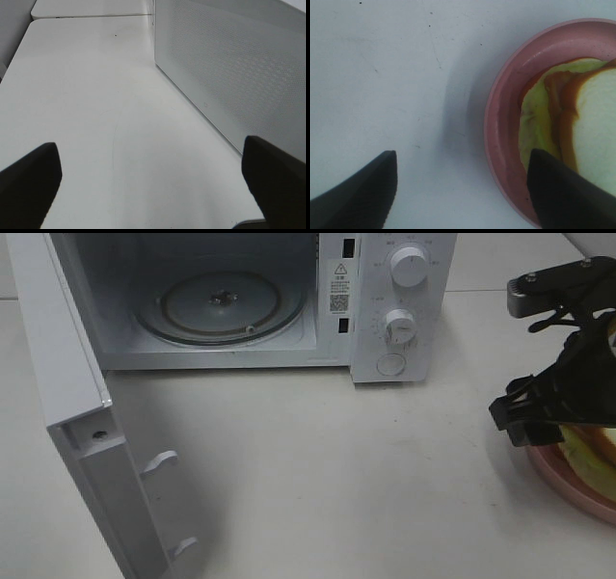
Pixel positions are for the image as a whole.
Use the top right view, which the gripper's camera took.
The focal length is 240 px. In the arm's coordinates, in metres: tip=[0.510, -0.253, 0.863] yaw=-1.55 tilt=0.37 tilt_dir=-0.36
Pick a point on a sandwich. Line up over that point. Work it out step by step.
Sandwich: at (577, 129)
Going straight down, the gripper lands at: (443, 134)
Error right in the picture: about 0.104 m
Error up in the picture: about 0.011 m
Picture right, in the arm's axes = (cos(yaw), sin(yaw)) = (cos(-1.55), sin(-1.55)) = (0.021, -1.000)
Picture up, in the arm's axes = (-sin(yaw), cos(yaw)) = (1.000, 0.021)
Move = error right * picture right + error up * picture up = 0.104 * (0.021, -1.000) + 0.011 * (1.000, 0.021) = (0.013, -0.104) m
New position = tip + move = (0.510, -0.253) + (0.013, -0.104) = (0.523, -0.357) m
Distance to move = sqrt(0.013^2 + (-0.104)^2) = 0.105 m
Lined up to begin with (within 0.02 m)? 0.105 >= 0.02, so no
